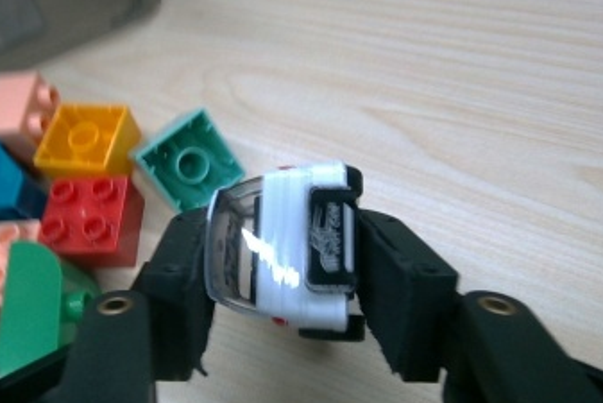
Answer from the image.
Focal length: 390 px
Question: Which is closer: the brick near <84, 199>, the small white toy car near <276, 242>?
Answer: small white toy car

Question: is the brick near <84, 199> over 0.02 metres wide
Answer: yes

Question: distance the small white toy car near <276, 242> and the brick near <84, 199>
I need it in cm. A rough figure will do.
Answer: 9

